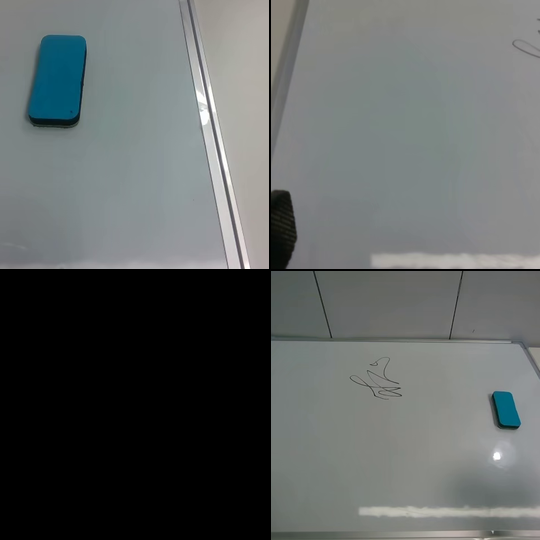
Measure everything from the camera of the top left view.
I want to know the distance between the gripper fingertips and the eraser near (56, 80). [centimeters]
Estimated at 31.6cm.

